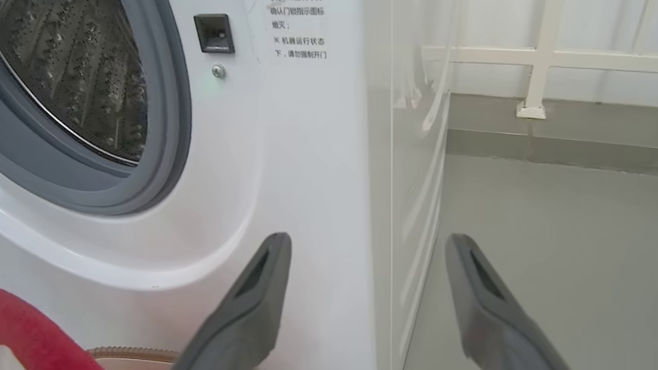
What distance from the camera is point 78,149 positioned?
0.470m

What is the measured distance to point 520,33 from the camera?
104.4cm

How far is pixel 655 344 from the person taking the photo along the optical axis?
0.524 metres

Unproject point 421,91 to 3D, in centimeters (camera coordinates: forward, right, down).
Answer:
(36.6, 8.5, -8.6)

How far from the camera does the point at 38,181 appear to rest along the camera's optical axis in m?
0.405

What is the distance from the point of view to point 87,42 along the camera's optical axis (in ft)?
2.128

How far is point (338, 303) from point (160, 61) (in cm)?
21.3

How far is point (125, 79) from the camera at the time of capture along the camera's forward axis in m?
0.678

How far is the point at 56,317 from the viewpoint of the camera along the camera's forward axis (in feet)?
1.755

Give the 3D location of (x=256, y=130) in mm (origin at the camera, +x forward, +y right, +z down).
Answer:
(267, -48, -35)

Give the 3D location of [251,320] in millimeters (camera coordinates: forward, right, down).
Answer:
(80, -16, 28)

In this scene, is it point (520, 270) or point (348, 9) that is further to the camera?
point (520, 270)

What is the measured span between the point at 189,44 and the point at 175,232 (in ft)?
0.591

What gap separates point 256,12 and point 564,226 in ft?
2.596

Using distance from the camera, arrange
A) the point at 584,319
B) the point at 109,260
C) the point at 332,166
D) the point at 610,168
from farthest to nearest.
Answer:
the point at 610,168 → the point at 584,319 → the point at 109,260 → the point at 332,166

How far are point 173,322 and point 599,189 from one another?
36.40 inches

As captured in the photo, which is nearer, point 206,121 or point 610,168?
point 206,121

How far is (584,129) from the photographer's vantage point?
97.1 cm

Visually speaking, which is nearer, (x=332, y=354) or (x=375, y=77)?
(x=375, y=77)

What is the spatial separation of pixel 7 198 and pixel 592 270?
2.841 feet

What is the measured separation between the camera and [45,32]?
0.594 meters

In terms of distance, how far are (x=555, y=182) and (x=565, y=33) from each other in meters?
0.413

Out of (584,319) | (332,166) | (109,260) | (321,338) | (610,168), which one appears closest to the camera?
(332,166)
